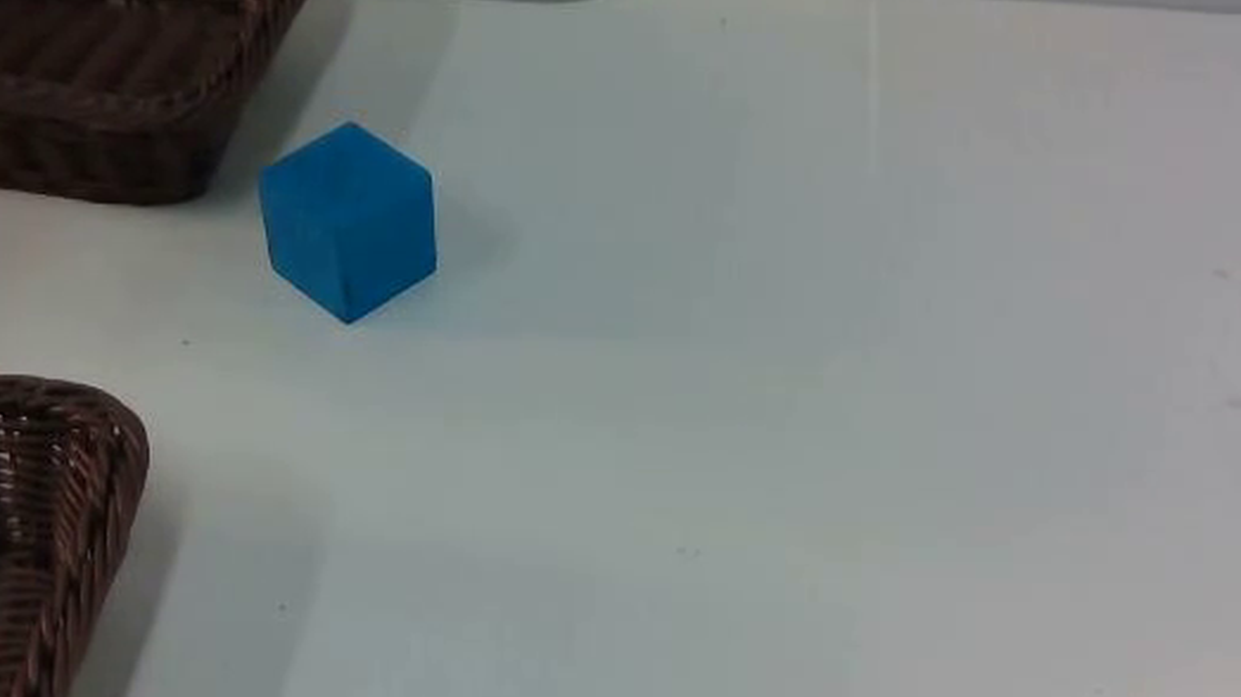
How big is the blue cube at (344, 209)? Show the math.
Actual span ≈ 6.8 cm
Edge pixels: (307, 142), (394, 298)
Apparent span = sqrt((394 - 307)^2 + (298 - 142)^2) = 179 px
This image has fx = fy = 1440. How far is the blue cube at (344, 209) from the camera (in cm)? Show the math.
Distance = focal length * actual span / apparent span = 1440 * 6.8 / 179 = 54.7 cm
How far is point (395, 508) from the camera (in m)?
0.509
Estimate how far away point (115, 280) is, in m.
0.591
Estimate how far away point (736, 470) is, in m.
0.518
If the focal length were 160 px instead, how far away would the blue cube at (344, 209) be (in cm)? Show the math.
Distance = focal length * actual span / apparent span = 160 * 6.8 / 179 = 6.1 cm
